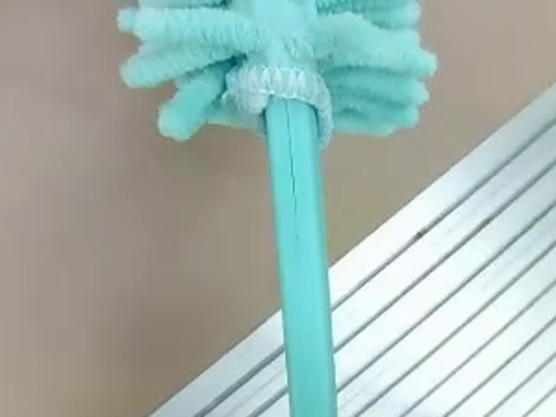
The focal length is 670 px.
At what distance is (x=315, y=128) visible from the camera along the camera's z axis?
131 millimetres

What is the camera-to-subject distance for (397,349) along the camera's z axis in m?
0.557

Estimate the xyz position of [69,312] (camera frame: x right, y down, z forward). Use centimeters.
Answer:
(-11.5, 5.6, 35.6)

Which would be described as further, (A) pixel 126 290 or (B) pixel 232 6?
(A) pixel 126 290

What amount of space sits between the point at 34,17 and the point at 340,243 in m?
0.212

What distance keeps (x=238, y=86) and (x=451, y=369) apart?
0.498 m

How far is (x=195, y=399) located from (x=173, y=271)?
0.651 feet

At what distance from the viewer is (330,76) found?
14.0 centimetres

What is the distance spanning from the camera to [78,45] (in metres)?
0.342

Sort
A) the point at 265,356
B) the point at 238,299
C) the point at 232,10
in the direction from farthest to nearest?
the point at 265,356, the point at 238,299, the point at 232,10

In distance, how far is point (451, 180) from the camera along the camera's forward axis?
553mm

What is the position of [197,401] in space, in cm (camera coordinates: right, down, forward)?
(-6.5, 15.5, 52.5)

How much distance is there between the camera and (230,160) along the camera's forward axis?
1.202 ft

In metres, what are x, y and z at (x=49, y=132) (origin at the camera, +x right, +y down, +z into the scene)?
(-0.121, -0.042, 0.344)

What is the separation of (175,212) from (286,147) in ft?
0.790

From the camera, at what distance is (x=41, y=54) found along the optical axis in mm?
339

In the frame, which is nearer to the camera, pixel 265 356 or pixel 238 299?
pixel 238 299

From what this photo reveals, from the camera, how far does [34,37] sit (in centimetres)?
33.7

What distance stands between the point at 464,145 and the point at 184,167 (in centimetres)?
16.6

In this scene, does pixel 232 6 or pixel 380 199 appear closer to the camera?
pixel 232 6

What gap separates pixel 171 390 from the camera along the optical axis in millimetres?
373

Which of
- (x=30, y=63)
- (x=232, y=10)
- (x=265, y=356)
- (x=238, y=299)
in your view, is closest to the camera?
(x=232, y=10)

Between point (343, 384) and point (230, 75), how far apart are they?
0.458m
